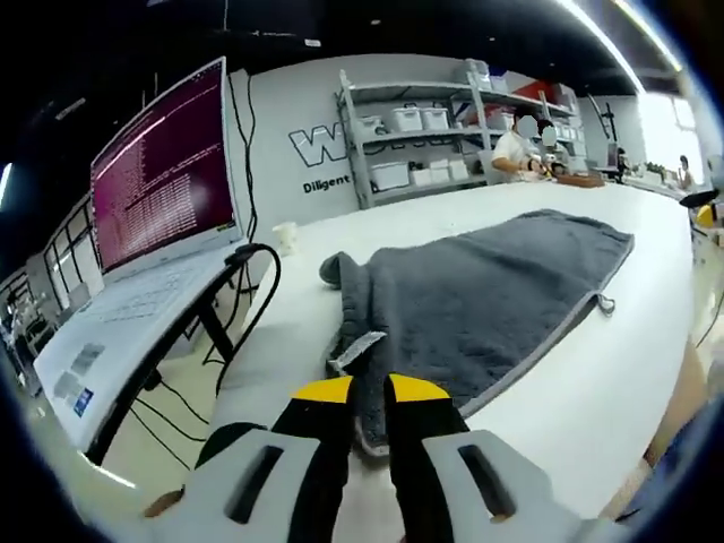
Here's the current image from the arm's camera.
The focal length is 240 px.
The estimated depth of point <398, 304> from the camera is 12 inches.
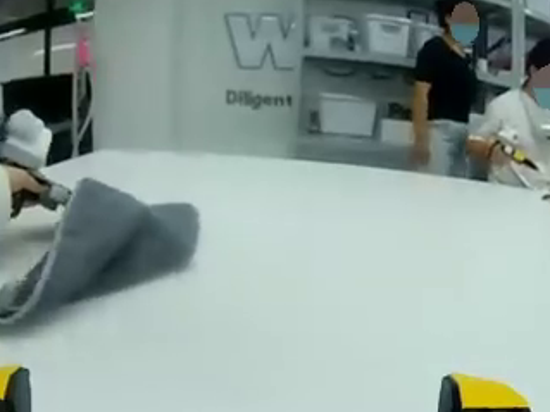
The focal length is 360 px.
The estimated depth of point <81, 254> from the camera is 14 inches.
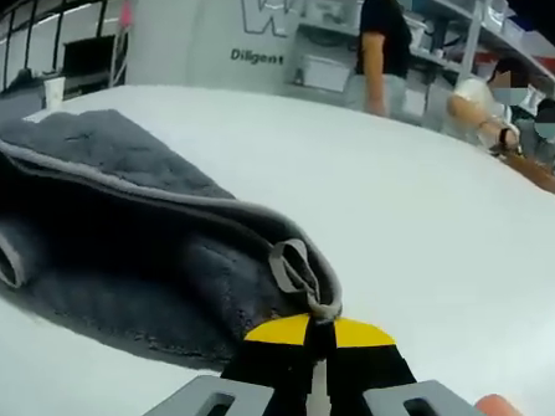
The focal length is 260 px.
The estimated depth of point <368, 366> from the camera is 3 inches.
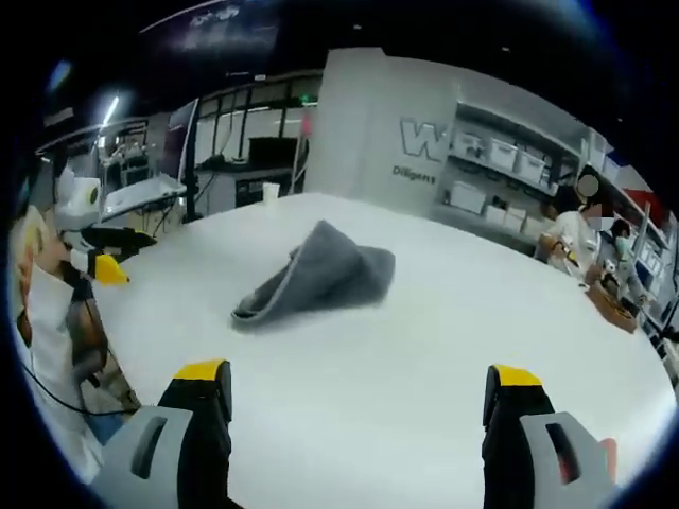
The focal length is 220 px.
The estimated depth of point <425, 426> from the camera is 8 inches.
